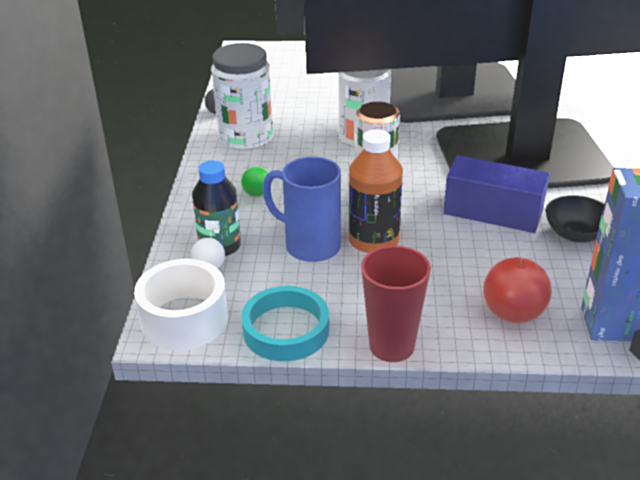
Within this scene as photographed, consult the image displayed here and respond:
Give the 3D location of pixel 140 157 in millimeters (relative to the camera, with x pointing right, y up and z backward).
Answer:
(-517, 238, -2429)

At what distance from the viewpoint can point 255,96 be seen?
116.3 cm

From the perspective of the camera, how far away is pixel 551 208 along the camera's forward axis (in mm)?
1049

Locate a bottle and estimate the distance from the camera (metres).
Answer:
(216, 207), 0.973 metres

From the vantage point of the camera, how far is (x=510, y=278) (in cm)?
88.0

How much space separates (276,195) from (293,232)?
142 millimetres

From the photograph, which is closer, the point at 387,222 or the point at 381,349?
the point at 381,349

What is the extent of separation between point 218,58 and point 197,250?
1.032 feet

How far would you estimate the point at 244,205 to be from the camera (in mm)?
1103

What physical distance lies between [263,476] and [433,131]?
71.2 cm

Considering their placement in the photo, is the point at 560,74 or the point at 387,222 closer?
the point at 387,222

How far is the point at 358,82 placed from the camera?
1.148 meters

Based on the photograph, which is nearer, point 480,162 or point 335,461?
point 480,162

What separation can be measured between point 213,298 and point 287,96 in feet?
1.797

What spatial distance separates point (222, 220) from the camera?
986mm

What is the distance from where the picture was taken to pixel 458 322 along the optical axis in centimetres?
91.8

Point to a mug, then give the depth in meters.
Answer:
(309,207), 0.959 meters

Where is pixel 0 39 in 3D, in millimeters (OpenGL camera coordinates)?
(-451, 283, -1189)

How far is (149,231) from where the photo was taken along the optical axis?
84.31 inches
